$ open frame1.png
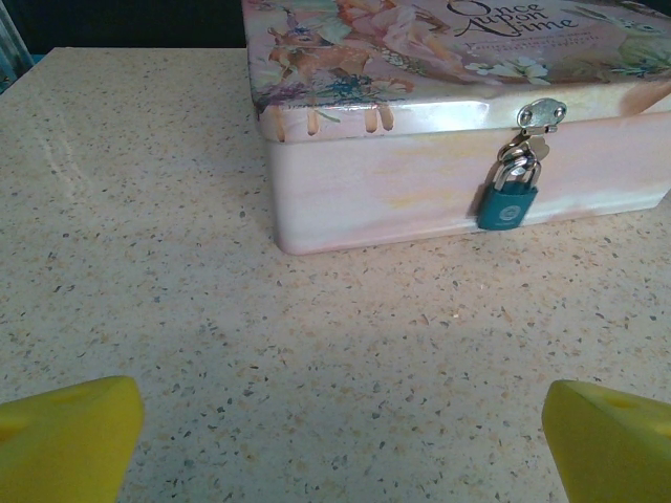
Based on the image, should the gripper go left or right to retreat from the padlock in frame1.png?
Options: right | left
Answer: left
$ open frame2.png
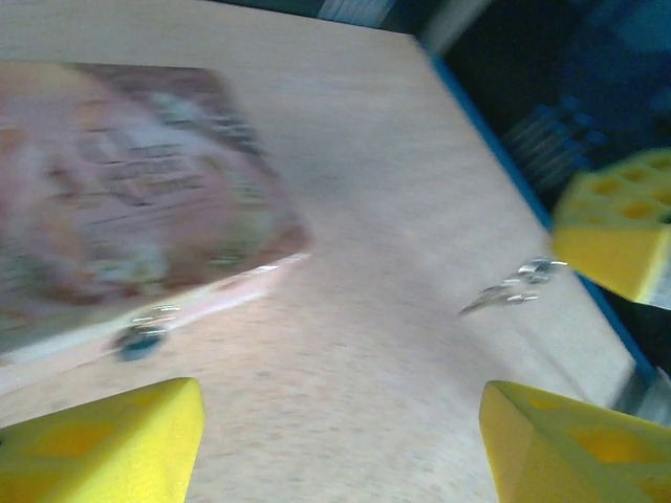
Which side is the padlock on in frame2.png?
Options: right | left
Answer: left
